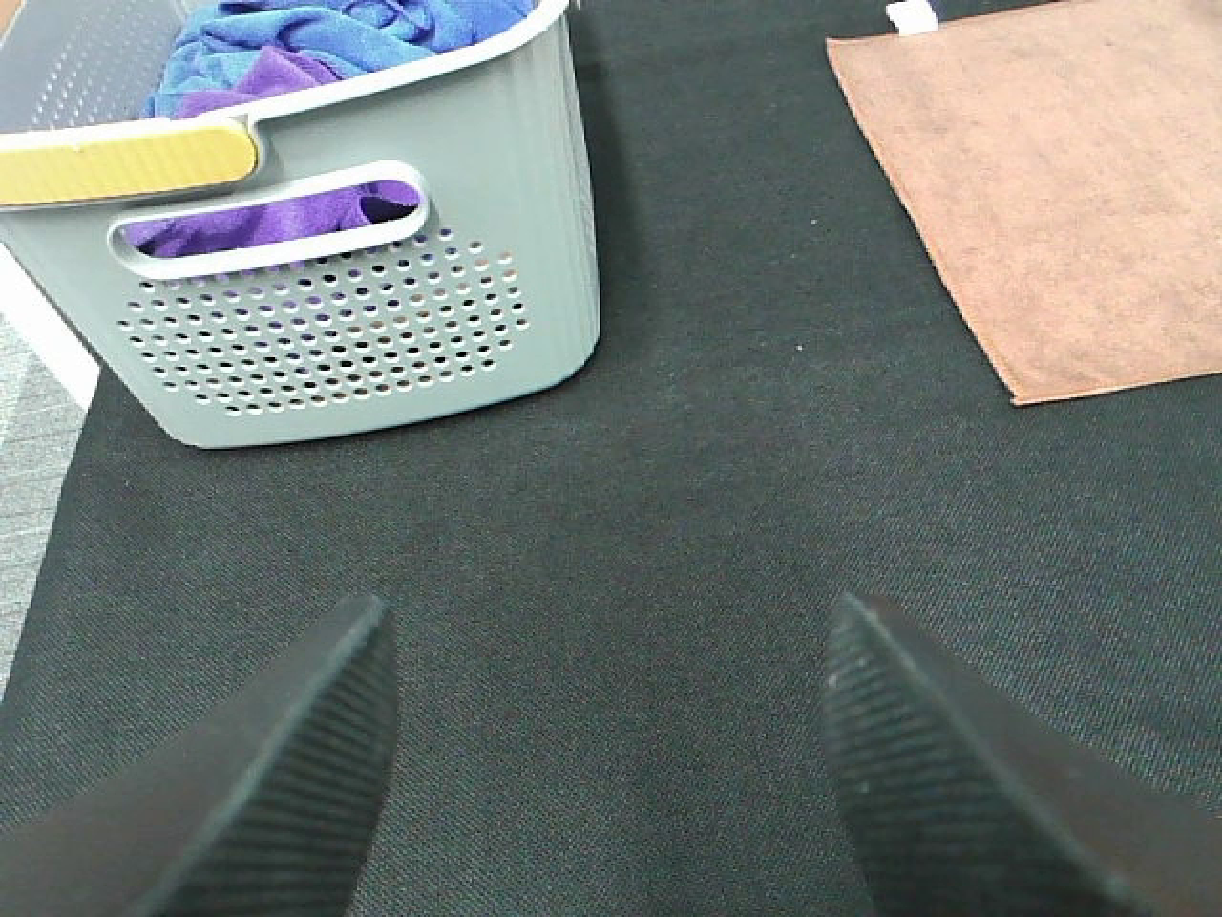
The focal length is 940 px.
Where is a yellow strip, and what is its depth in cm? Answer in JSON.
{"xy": [134, 157], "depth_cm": 32.8}
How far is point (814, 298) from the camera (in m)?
0.497
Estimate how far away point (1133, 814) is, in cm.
7.2
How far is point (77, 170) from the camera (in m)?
0.332
